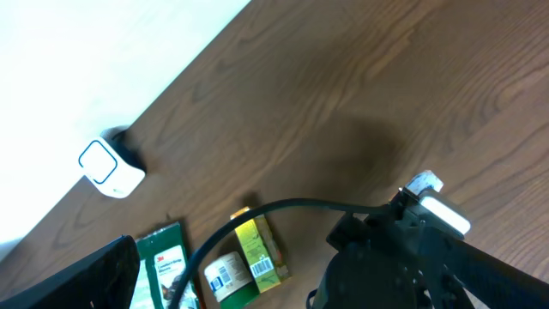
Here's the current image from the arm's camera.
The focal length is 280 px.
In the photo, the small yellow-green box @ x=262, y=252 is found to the left of the gripper.
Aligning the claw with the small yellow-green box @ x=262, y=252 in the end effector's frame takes 0.018 metres to the left and 0.256 metres down.
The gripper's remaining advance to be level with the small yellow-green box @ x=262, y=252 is 0.265 metres.
